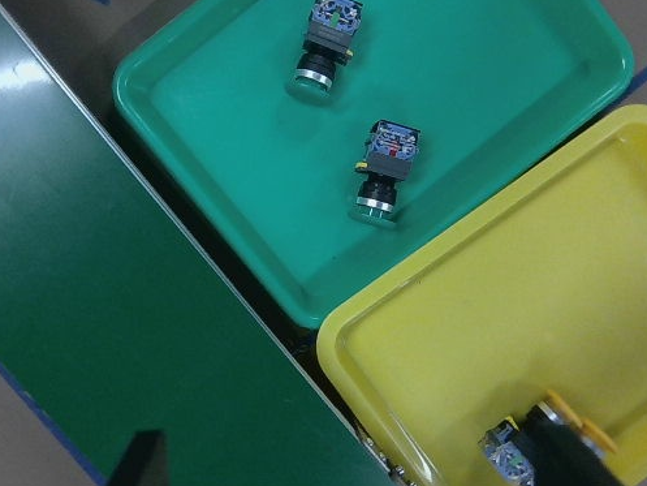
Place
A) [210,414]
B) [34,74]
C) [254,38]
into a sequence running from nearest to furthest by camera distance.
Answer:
1. [34,74]
2. [210,414]
3. [254,38]

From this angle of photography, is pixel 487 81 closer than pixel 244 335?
No

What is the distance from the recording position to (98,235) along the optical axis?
15.56 inches

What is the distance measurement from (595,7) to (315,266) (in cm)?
29.1

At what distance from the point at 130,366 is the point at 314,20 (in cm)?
27.6

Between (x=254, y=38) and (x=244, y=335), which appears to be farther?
(x=254, y=38)

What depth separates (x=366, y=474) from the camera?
0.434 metres

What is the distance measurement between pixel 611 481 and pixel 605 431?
0.459 metres

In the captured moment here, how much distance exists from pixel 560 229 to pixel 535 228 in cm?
2.1

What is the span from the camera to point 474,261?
497mm

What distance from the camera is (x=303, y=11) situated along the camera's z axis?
0.461m

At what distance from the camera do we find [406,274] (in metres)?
0.466

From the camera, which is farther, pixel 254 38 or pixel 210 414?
pixel 254 38

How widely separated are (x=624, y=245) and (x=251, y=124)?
32.1 centimetres

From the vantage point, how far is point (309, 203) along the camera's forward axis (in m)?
0.479

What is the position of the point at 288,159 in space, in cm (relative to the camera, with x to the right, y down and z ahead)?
(-2.8, -6.6, 47.3)

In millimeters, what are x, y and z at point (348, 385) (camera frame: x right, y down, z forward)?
(19, 108, 467)

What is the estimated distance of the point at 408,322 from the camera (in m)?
0.498

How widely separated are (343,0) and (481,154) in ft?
0.531

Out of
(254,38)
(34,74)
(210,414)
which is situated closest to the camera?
(34,74)

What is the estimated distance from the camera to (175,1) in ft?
1.484

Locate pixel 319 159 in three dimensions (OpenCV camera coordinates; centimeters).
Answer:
(-0.3, -6.6, 47.6)

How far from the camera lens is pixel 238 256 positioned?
0.474 meters
